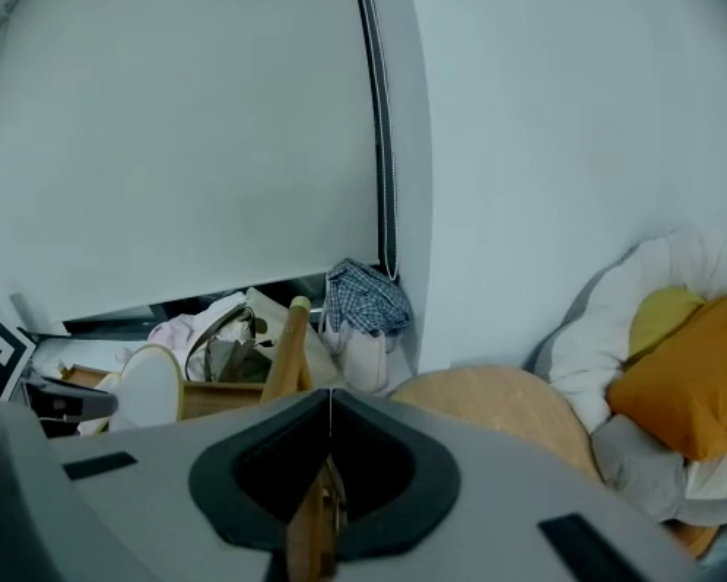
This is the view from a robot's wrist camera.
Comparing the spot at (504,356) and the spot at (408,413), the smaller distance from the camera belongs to the spot at (408,413).
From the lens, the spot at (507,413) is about 448 millimetres away.
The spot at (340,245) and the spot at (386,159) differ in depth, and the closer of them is the spot at (386,159).
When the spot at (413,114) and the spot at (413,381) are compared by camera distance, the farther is the spot at (413,381).
